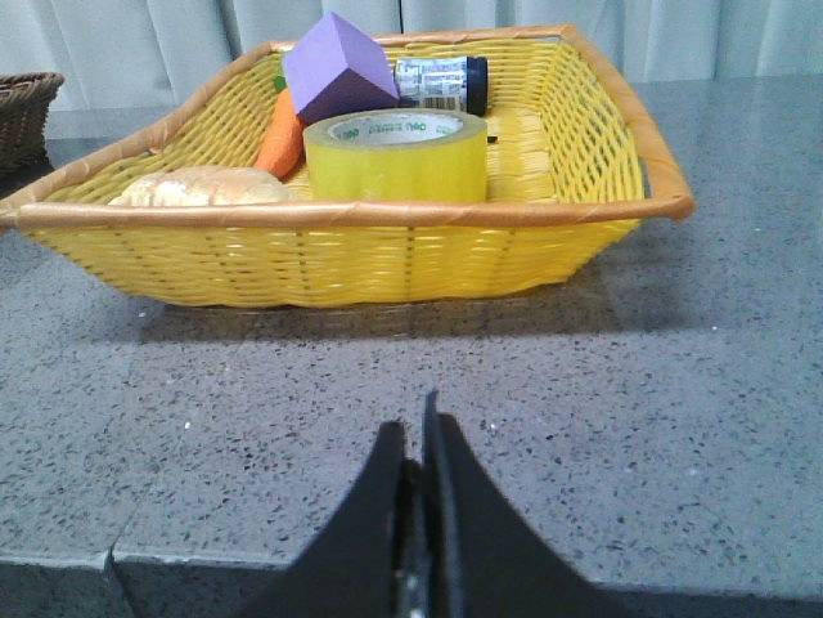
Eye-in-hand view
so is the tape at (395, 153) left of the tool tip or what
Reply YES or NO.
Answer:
YES.
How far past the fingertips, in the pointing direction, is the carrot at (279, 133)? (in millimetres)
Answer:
About 386 millimetres.
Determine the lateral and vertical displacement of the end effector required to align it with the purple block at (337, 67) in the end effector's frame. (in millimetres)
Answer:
Left: 57 millimetres, then up: 63 millimetres.
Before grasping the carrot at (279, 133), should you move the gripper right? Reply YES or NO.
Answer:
NO.
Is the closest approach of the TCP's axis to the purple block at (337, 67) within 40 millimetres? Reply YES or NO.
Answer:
NO.
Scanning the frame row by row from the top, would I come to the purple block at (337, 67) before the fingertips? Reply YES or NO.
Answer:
YES.
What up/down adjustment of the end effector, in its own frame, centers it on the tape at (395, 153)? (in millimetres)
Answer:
Up: 22 millimetres.
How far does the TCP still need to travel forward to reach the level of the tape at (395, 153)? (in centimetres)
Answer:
About 24 centimetres.
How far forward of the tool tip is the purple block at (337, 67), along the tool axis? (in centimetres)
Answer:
About 39 centimetres.
